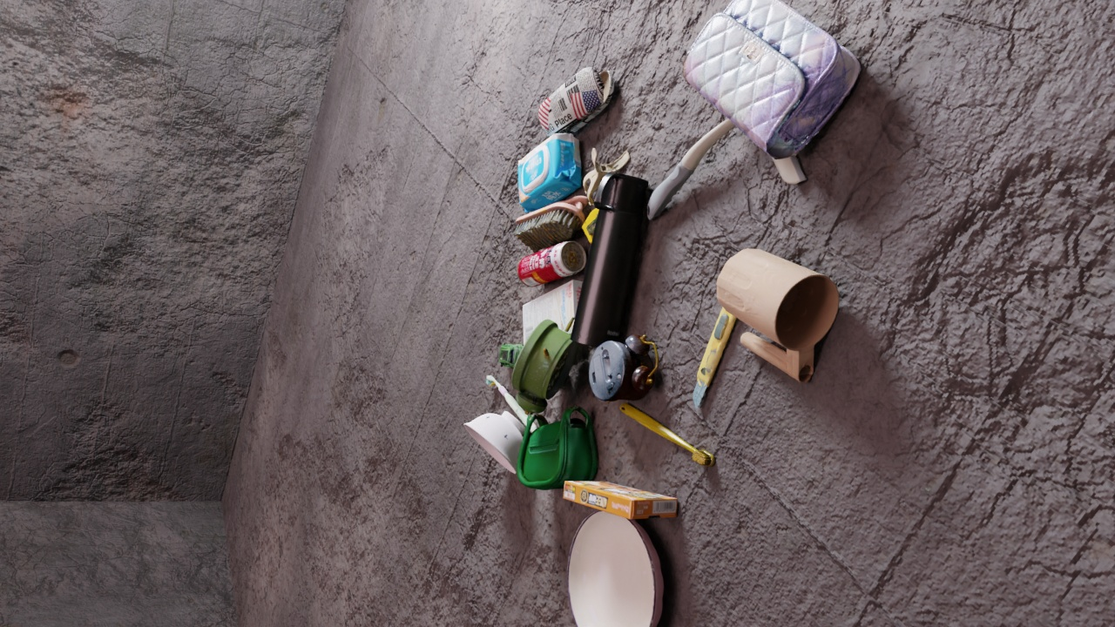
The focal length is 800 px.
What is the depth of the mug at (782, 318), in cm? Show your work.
Edge pixels: (716, 280), (831, 327)
Real size ≈ 13.4 cm
Apparent size = √((831 − 716)² + (327 − 280)²) = 124 px
Depth = focal length × real size / apparent size = 800 × 13.4 / 124 = 86.5 cm
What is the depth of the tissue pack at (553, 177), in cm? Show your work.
Edge pixels: (550, 135), (550, 204)
Real size ≈ 11.4 cm
Apparent size = 204 − 135 = 69 px
Depth = focal length × real size / apparent size = 800 × 11.4 / 69 = 132.2 cm
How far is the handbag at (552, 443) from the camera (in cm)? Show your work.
Edge pixels: (562, 414), (562, 486)
Real size ≈ 10.9 cm
Apparent size = 486 − 414 = 72 px
Depth = focal length × real size / apparent size = 800 × 10.9 / 72 = 121.1 cm
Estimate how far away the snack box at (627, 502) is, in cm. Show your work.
Edge pixels: (563, 487), (676, 514)
Real size ≈ 15.2 cm
Apparent size = √((676 − 563)² + (514 − 487)²) = 116 px
Depth = focal length × real size / apparent size = 800 × 15.2 / 116 = 104.8 cm
